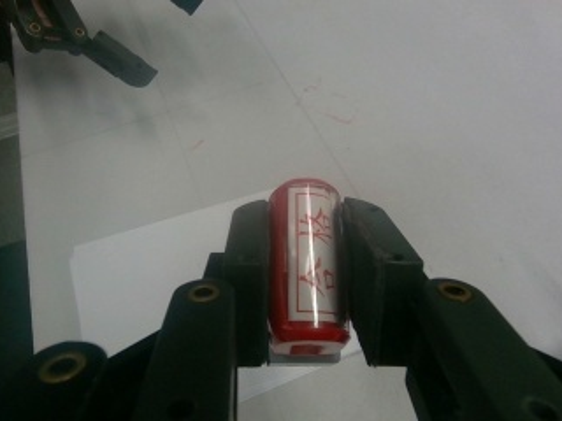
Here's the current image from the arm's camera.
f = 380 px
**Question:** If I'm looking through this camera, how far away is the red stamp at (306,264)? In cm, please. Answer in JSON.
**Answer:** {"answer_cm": 9.2}

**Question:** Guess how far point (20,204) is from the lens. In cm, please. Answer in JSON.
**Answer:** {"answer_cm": 100.1}

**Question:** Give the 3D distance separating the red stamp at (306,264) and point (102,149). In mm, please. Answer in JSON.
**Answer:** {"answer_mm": 220}

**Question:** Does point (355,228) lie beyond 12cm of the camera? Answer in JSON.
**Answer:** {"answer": false}

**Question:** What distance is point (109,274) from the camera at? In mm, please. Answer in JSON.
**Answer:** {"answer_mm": 213}

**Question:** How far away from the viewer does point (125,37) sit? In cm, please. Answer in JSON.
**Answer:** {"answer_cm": 32.3}

